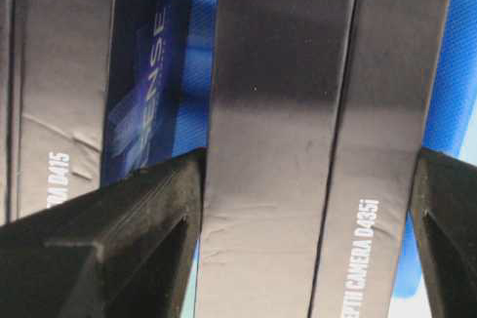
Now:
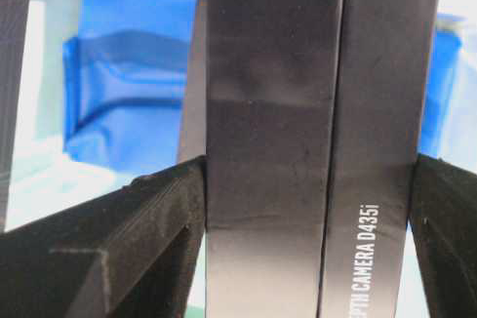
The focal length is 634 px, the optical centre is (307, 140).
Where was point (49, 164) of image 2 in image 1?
out of view
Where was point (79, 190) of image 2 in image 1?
out of view
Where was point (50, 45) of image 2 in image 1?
out of view
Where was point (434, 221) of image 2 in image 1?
on the gripper
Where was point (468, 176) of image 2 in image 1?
on the gripper
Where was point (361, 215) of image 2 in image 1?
moved
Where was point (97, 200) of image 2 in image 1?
on the gripper
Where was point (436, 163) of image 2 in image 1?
on the gripper
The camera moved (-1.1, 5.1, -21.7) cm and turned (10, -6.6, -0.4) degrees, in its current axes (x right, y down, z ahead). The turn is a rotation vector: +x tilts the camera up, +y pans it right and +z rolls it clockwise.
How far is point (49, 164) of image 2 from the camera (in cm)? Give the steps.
Match in image 1: out of view, so can't triangulate
Estimated depth ≈ 49.0 cm
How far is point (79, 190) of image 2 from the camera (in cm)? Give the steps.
Match in image 1: out of view, so can't triangulate
Estimated depth ≈ 51.0 cm
